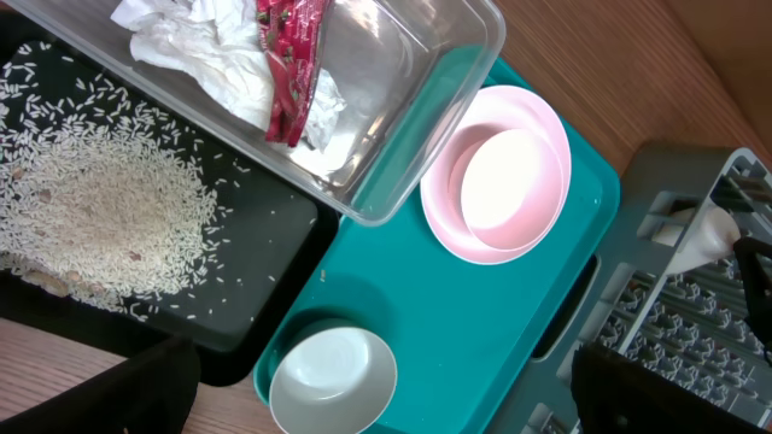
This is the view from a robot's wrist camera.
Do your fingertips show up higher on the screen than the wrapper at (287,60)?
No.
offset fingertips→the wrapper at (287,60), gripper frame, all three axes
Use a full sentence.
To touch the wrapper at (287,60), the robot must shift its gripper 7.3 cm to the left, 5.0 cm up and 23.5 cm forward.
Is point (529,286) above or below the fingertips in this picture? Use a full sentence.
In the picture, point (529,286) is above the fingertips.
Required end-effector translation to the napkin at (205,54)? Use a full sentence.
Relative to the gripper's fingertips, the napkin at (205,54) is positioned 13.0 cm to the left, 5.5 cm up and 23.0 cm forward.
